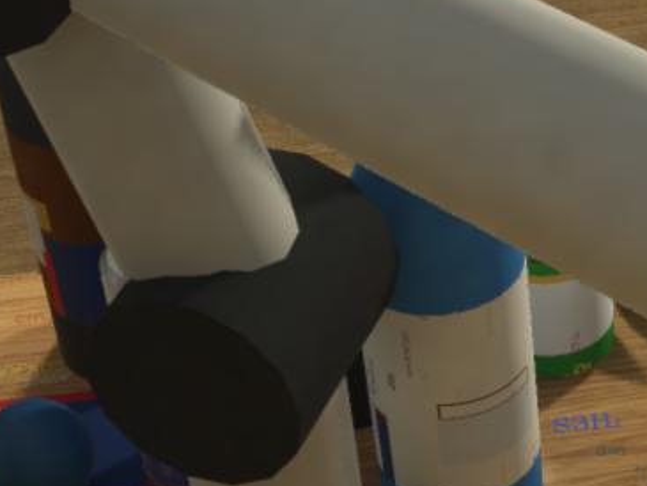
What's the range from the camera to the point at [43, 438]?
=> Estimated at 107.9 cm.
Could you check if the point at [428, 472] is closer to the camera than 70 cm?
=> no
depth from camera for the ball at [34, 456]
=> Depth: 107.6 cm.
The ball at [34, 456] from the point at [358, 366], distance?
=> Straight line: 16.0 cm.
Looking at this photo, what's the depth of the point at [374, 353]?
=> It's roughly 99.7 cm from the lens.
